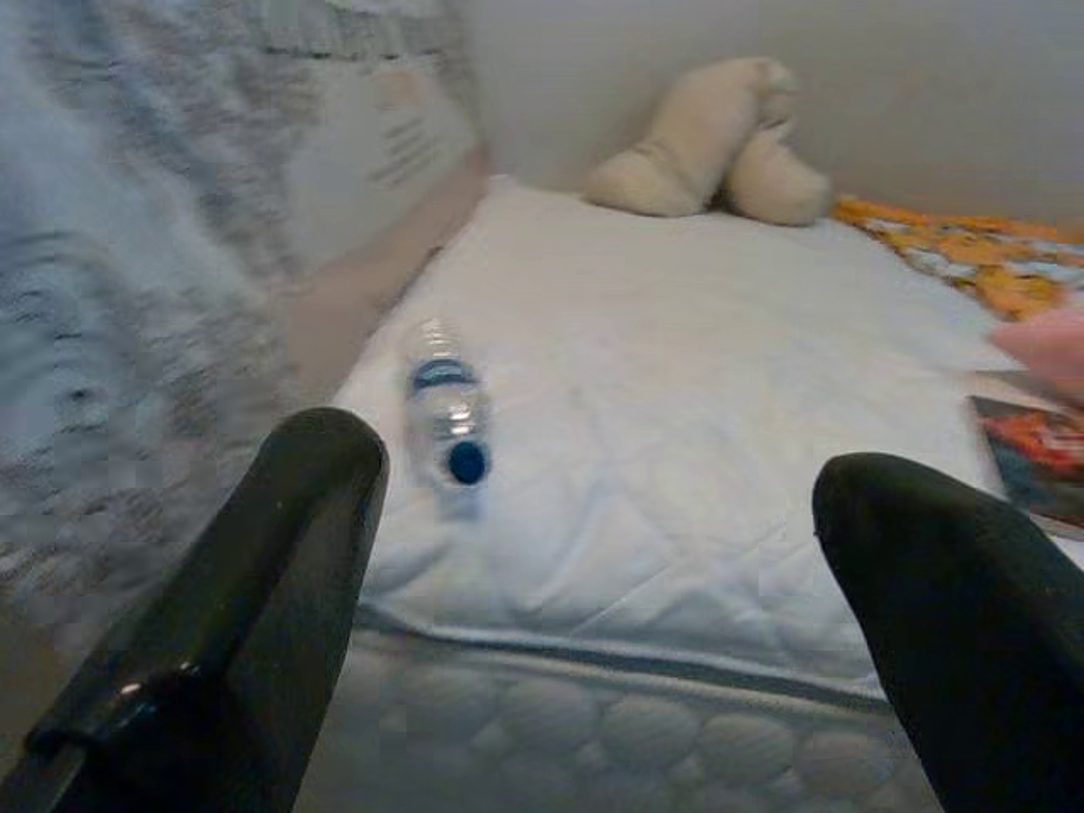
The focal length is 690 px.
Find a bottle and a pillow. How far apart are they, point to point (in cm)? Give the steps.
Bottle: at (446, 398), depth ~ 49.3 cm
Pillow: at (1044, 342), depth ~ 70.1 cm
Difference in the image plane ~ 58.2 cm
Depth difference = 70.1 - 49.3 = 20.8 cm
Total distance = sqrt(difference in the image plane**2 + depth difference**2) = sqrt(58.2**2 + 20.8**2) = 61.8 cm
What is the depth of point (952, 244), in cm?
127.8
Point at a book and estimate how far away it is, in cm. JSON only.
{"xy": [1037, 444], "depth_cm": 60.6}
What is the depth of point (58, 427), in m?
0.312
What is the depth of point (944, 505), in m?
0.080
